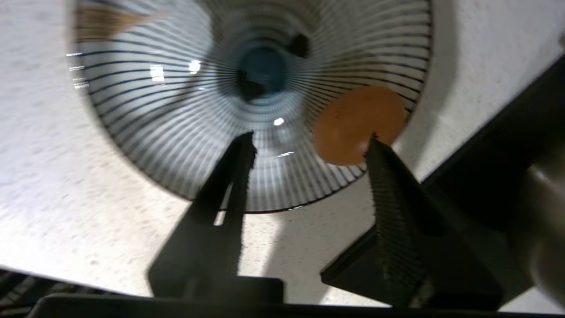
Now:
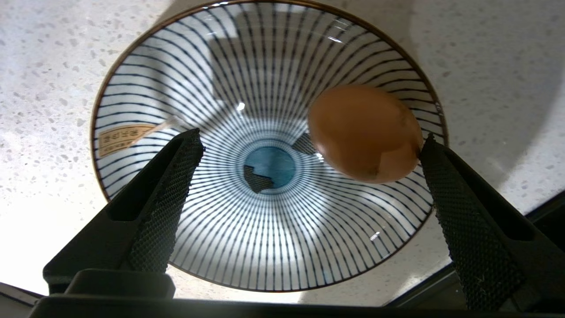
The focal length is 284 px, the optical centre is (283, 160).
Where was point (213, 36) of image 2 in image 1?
out of view
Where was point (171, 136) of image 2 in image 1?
[159, 33]
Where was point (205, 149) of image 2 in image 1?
[199, 50]
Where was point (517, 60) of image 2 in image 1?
out of view
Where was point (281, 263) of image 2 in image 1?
[273, 182]
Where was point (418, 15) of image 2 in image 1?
out of view
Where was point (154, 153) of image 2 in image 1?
[140, 51]
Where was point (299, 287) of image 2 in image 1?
[292, 202]
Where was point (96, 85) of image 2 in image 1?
out of view
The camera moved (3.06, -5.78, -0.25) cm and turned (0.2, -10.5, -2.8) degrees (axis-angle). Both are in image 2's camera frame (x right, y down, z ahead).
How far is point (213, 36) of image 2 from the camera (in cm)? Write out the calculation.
Match in image 1: out of view, so can't triangulate
Estimated depth: about 13.4 cm
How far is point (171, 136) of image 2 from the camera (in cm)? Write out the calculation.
Match in image 1: (159, 33)
Lens distortion: small
With the camera's turn undone = (159, 33) rotated by (-0.2, 10.5, 2.8) degrees = (223, 37)
Shift in y = 37 - 136 = -99 px
Pixels from centre = 37 - 160 = -123 px
Depth = (focal length * move down - pixels from centre * move ahead) / shift = (284 * (-5.78) - (-123) * (-0.25)) / (-99) = (-1641.52 - 30.75) / (-99) = -1672.27 / (-99) = 16.9 cm
